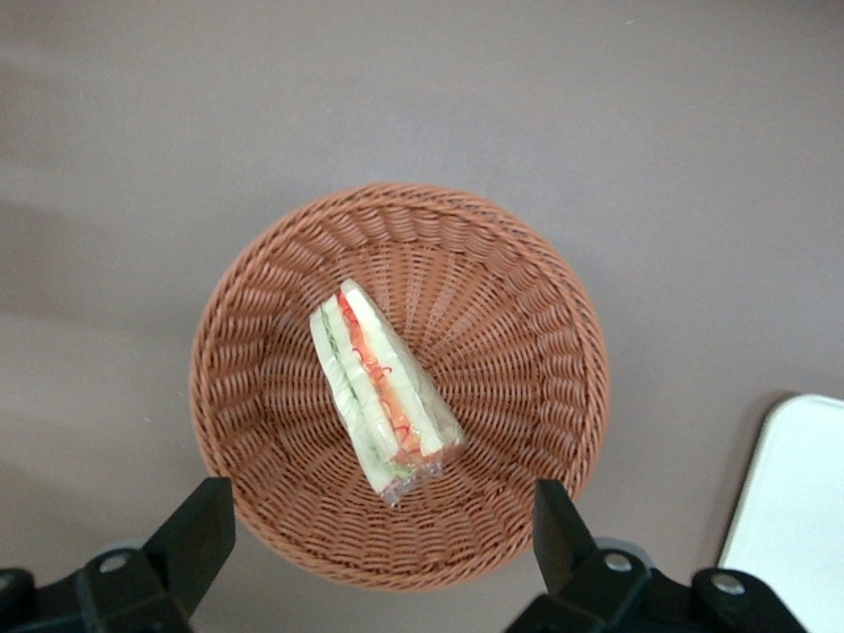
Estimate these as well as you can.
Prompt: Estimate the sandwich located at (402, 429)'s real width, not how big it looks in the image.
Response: 6 centimetres.

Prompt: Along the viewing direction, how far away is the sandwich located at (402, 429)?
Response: 29 centimetres.

